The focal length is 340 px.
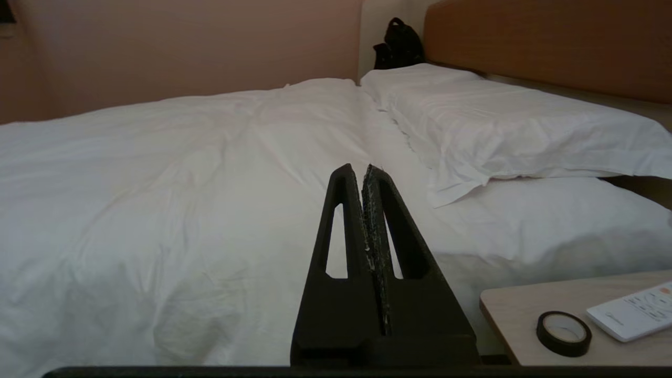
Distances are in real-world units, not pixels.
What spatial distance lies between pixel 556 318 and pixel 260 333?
385 mm

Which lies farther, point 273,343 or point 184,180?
point 184,180

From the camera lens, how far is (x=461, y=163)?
61.6 cm

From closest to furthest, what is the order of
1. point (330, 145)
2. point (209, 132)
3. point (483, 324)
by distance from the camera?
point (483, 324), point (330, 145), point (209, 132)

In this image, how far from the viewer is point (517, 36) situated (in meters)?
1.067

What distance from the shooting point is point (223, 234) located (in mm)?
495

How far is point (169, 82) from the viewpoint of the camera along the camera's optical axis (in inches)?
104.02

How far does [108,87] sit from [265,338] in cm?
289.7

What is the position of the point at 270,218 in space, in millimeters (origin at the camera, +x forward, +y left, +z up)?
(511, 100, -43)

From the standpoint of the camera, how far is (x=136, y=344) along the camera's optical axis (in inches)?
21.08

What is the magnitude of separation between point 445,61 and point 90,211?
1619mm

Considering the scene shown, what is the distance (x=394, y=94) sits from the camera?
4.065 ft

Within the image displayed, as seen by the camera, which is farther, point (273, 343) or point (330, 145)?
point (330, 145)

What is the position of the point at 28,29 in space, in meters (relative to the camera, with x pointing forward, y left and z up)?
(2.392, 2.165, 1.124)

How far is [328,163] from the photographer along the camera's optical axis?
0.594m

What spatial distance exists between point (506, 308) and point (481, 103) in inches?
21.60

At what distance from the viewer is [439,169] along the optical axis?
0.658m

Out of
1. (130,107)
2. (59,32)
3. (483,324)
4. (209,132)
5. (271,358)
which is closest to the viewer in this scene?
(271,358)

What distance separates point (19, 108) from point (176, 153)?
2.258 meters

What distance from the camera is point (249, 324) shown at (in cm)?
46.5

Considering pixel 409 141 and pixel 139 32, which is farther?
pixel 139 32

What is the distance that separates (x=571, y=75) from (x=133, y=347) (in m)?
1.109

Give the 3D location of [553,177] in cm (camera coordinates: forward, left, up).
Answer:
(64.8, -41.5, 2.3)
